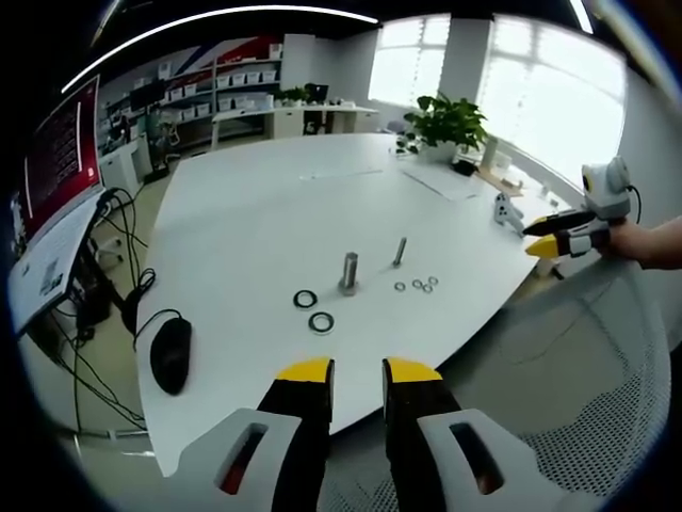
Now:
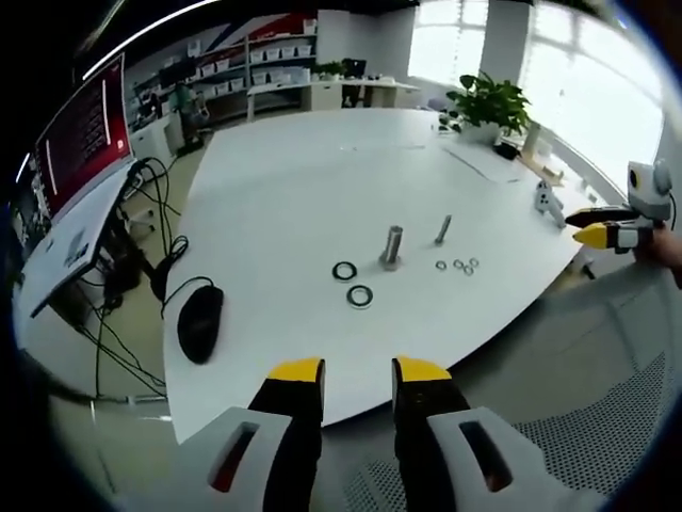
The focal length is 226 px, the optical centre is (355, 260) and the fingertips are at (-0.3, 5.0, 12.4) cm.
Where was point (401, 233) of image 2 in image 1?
[356, 259]
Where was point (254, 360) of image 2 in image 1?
[225, 389]
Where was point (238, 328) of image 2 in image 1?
[208, 359]
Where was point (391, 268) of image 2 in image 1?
[350, 293]
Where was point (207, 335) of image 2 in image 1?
[180, 366]
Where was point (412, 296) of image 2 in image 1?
[373, 318]
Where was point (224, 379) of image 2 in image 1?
[199, 409]
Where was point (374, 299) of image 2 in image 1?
[335, 324]
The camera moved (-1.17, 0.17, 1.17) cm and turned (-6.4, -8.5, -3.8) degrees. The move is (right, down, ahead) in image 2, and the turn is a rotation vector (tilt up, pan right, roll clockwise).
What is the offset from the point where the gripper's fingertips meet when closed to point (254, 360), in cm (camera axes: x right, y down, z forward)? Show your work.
Same point in image 1: (225, 389)
Lens distortion: too large to triangulate
Estimated depth ≈ 23.3 cm
Right of the camera ≈ -12.1 cm
Down from the camera ≈ 12.0 cm
From the fingertips = (right, down, depth) − fingertips = (-12.1, 12.0, 23.3) − (-0.3, 5.0, 12.4) = (-11.8, 7.0, 10.9) cm
If I closed now, would that point be between the fingertips? no
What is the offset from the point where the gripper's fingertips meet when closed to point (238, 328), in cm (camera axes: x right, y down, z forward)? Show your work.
Same point in image 1: (208, 359)
Lens distortion: too large to triangulate
Estimated depth ≈ 25.7 cm
Right of the camera ≈ -15.3 cm
Down from the camera ≈ 8.8 cm
From the fingertips = (right, down, depth) − fingertips = (-15.3, 8.8, 25.7) − (-0.3, 5.0, 12.4) = (-15.0, 3.8, 13.3) cm
If I closed now, would that point be between the fingertips? no
